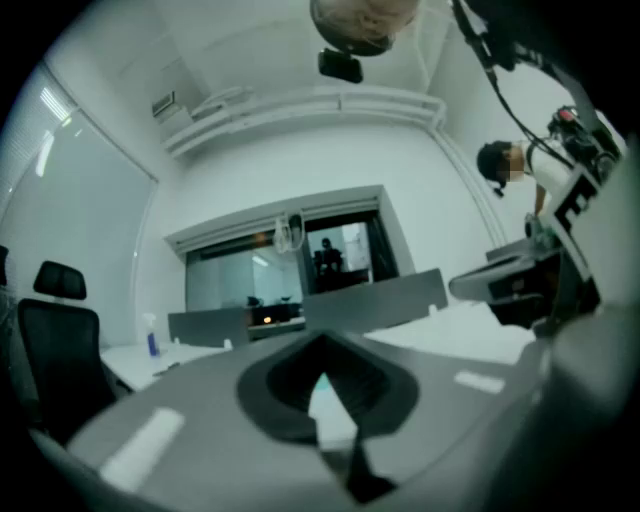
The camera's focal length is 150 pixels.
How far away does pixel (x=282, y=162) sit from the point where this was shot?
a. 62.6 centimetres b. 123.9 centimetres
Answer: b
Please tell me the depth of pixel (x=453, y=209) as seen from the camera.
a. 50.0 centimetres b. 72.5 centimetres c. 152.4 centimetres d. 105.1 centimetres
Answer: d
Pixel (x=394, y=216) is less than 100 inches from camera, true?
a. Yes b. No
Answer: a
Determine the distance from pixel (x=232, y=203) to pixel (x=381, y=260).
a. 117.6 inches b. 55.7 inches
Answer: b
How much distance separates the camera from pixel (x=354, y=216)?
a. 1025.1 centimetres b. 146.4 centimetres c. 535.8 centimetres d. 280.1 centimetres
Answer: b
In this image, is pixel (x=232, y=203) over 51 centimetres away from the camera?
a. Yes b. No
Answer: a
